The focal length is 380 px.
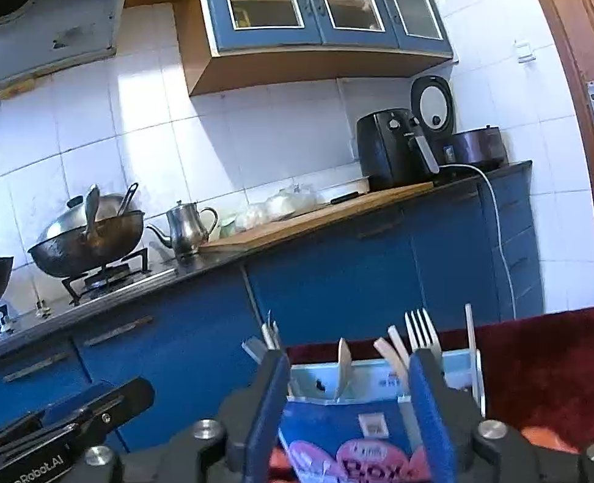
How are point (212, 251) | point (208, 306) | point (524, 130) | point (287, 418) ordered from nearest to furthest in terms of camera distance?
point (287, 418) < point (208, 306) < point (212, 251) < point (524, 130)

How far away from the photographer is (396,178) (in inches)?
48.39

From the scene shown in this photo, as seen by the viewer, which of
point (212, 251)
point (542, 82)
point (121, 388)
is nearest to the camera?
point (121, 388)

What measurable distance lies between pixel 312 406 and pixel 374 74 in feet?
5.181

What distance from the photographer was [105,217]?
0.737 metres

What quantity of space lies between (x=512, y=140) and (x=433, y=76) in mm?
439

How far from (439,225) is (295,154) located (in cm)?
62.2

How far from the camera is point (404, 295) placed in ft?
3.190

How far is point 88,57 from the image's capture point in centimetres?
100.4

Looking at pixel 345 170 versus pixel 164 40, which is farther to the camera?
pixel 345 170

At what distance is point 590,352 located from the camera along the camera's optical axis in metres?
0.341

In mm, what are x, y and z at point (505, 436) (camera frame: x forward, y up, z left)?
(69, -46, -48)

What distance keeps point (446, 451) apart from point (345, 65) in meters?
1.463

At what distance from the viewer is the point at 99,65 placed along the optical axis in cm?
105.7

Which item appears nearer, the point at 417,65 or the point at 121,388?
the point at 121,388

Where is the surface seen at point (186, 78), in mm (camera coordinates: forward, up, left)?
(1196, 572, 403)

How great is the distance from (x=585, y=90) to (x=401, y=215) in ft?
2.947

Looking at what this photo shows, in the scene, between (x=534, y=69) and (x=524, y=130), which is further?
(x=524, y=130)

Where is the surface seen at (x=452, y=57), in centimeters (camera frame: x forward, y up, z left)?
(143.7, 84.2, -66.9)

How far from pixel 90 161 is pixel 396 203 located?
950mm

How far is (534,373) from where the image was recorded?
1.187ft

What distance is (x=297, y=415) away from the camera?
0.942ft

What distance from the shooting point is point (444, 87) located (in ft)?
4.828
